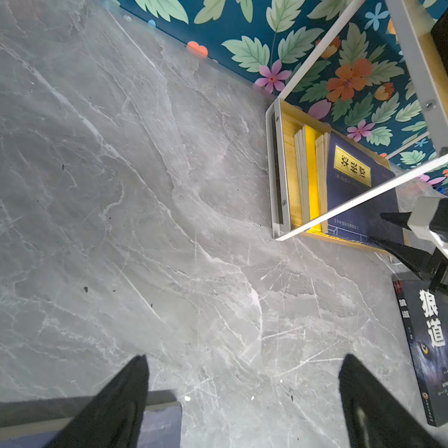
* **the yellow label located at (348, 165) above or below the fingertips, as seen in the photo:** above
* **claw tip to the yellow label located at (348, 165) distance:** 0.328 m
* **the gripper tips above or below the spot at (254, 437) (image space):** above
